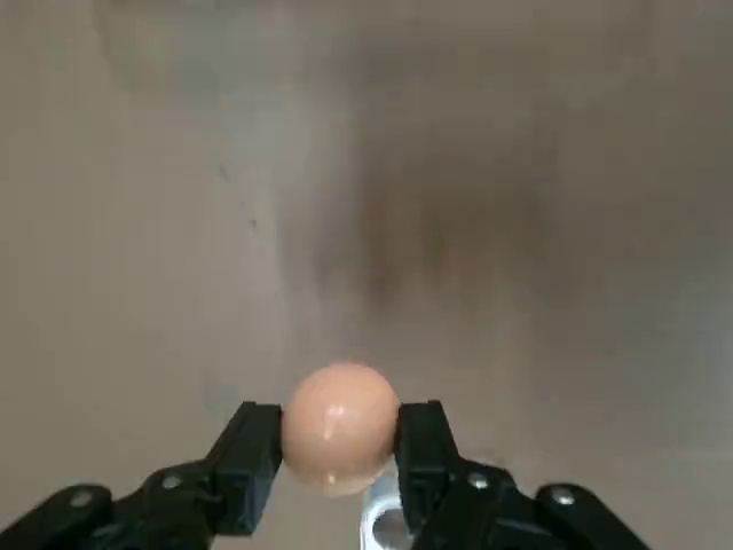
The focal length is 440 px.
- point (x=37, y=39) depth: 23.8 centimetres
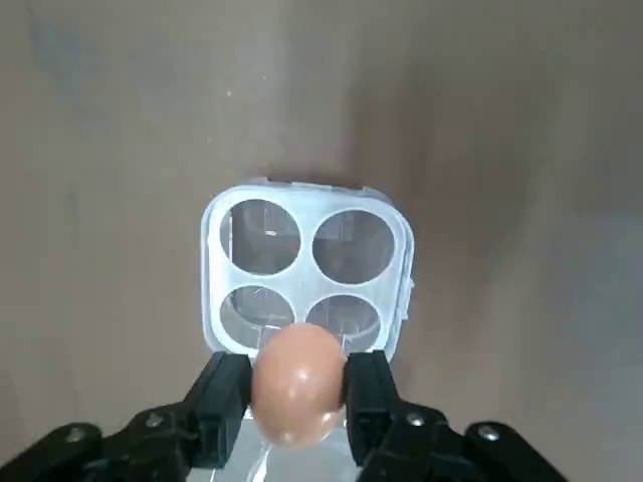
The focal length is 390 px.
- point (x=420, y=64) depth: 19.1 centimetres
